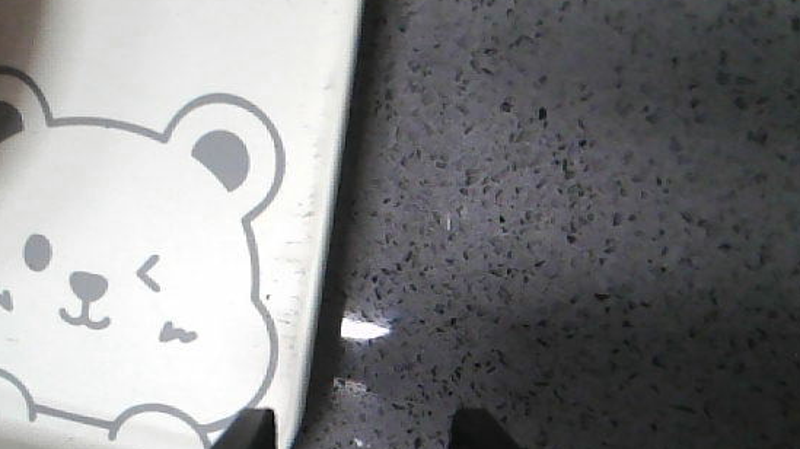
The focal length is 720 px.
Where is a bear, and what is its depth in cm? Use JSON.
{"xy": [89, 271], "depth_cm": 20.5}
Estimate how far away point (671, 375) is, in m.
0.174
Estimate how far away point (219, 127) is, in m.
0.194
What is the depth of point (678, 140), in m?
0.171
